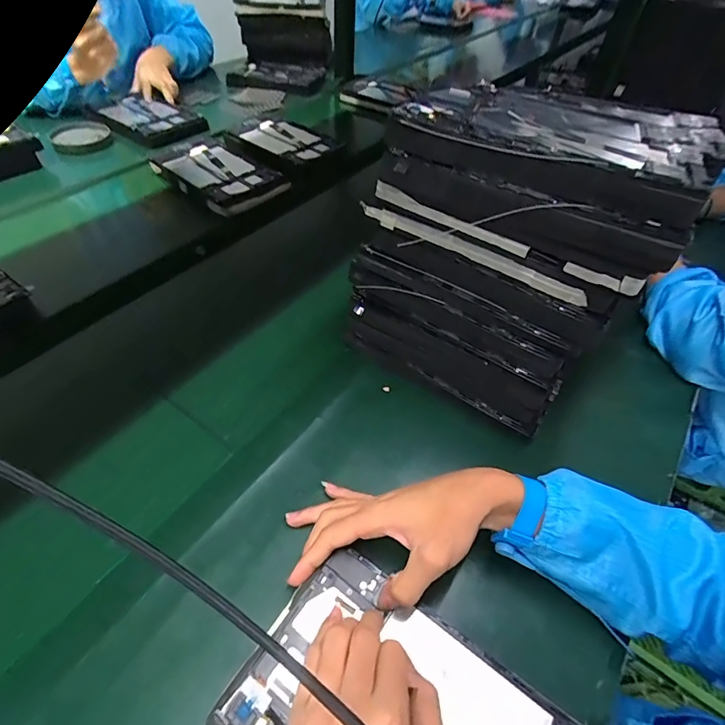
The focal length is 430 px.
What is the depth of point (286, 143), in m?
0.92
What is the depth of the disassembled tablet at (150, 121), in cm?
93.6
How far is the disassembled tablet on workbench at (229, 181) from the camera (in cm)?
83.3
